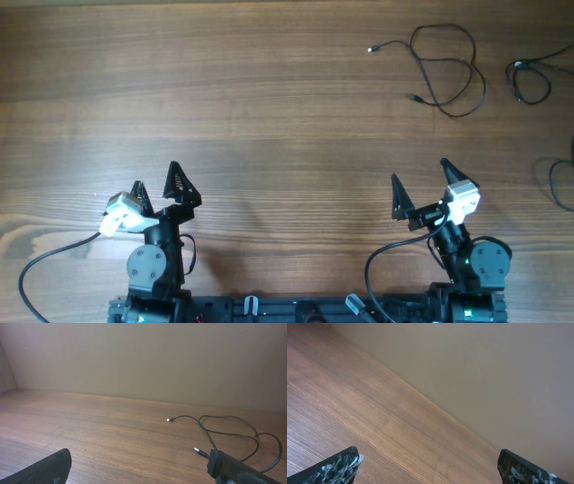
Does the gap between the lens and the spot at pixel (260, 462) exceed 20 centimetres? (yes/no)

yes

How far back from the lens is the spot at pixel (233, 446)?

37 centimetres

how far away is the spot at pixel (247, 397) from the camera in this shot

54 centimetres

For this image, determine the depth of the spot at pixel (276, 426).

45 centimetres

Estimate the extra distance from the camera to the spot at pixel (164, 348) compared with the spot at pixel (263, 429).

13 centimetres

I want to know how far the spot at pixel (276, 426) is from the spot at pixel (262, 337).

29 centimetres

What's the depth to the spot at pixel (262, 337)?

46 centimetres

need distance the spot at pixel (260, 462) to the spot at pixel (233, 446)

6 centimetres

